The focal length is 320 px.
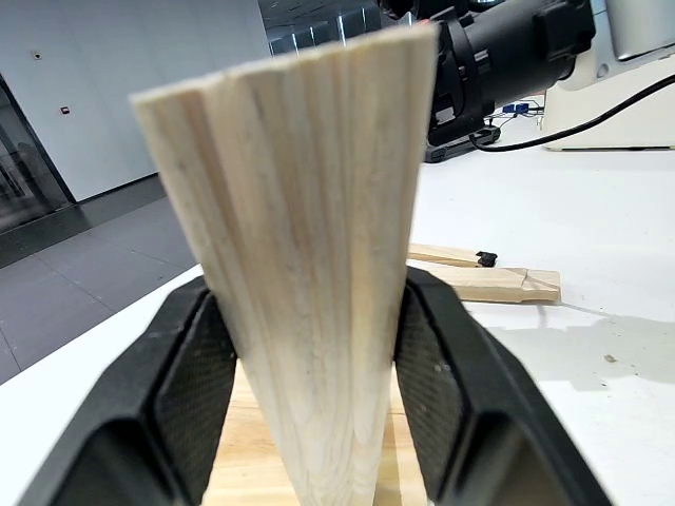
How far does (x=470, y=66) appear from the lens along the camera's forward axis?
0.171m

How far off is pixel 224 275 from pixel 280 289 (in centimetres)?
1.2

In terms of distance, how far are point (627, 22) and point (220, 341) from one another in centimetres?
23.8

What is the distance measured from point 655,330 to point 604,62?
19.1 cm

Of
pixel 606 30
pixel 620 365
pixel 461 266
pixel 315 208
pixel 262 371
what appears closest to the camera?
pixel 315 208

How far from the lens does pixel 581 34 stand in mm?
163

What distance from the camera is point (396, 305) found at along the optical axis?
7.2 cm

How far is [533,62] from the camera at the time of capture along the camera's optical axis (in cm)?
17.0

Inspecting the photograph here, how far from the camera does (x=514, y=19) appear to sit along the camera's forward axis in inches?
6.55

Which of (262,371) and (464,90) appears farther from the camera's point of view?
(464,90)

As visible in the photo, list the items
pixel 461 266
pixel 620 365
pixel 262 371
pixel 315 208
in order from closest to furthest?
pixel 315 208 → pixel 262 371 → pixel 620 365 → pixel 461 266

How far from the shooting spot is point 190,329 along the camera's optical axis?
64 mm

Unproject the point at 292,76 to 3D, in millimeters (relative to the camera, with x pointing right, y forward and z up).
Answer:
(-6, 49, 29)

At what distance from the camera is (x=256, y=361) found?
0.263ft

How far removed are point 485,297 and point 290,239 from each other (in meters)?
0.269

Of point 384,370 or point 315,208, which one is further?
point 384,370

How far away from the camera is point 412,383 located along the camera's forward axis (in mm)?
71

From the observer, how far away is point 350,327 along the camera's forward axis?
0.240 ft

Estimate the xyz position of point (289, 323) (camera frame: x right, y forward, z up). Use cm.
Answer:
(-1.0, 7.2, -1.3)

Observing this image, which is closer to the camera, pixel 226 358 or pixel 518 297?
pixel 226 358

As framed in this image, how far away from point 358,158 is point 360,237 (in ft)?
0.048

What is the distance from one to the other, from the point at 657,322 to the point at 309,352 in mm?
296

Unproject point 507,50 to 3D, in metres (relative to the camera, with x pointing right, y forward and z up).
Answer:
(0.093, 0.169, 0.113)
